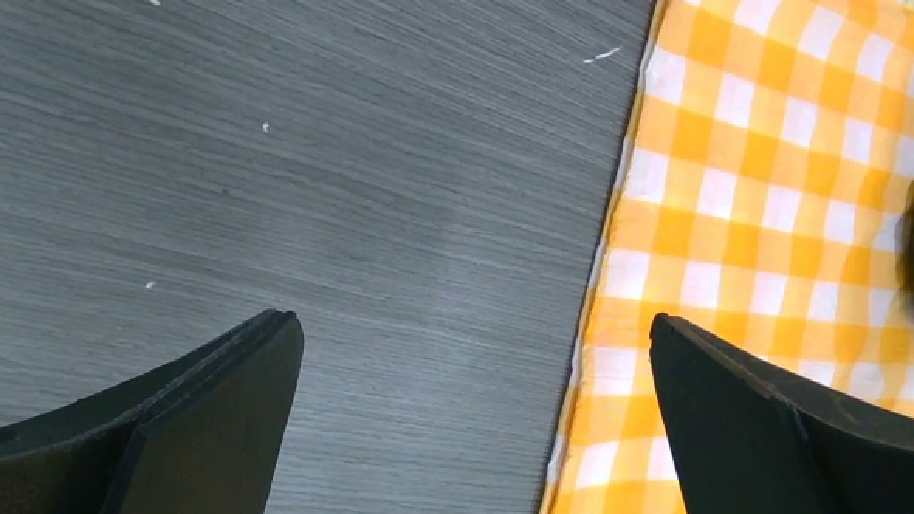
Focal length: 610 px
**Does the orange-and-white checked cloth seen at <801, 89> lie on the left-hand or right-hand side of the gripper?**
right

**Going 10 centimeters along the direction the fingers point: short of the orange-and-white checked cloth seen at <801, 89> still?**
yes

